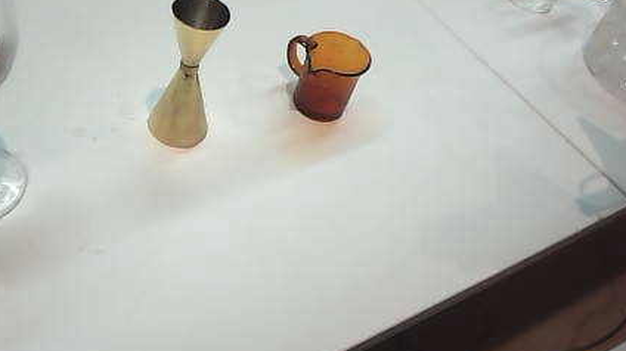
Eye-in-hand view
- After turning this image a quarter turn clockwise, is the amber cup above or below the jigger?
[A] below
[B] above
- A
- If a strip of tape covers one side edge of the picture far enough to hide the jigger but not the amber cup, which edge is it on: left or right?
[A] right
[B] left
- B
- A scan reads the image's pixels row by row starting from the top. Which does it reach first, the jigger or the amber cup?
[A] the amber cup
[B] the jigger
- A
- Picture a shutter sliding up over the image from the bottom. Which gets covered first: the jigger or the amber cup?
[A] the jigger
[B] the amber cup
- A
